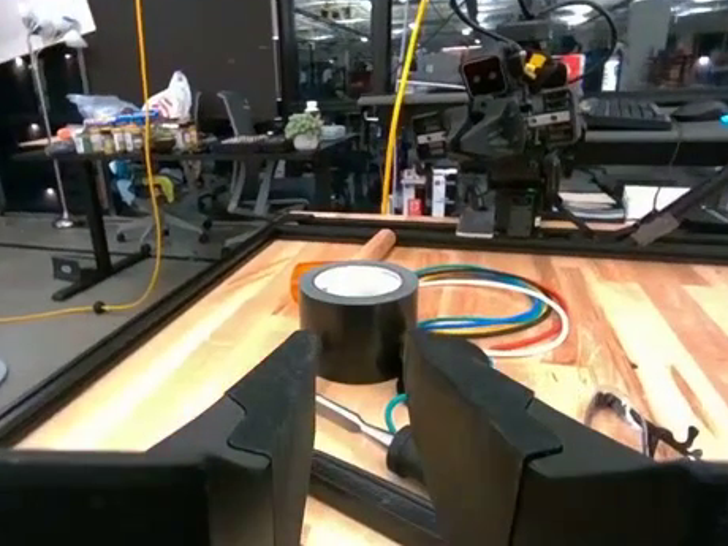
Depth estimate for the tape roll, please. It's 40.3 centimetres away.
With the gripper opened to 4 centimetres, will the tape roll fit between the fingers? no
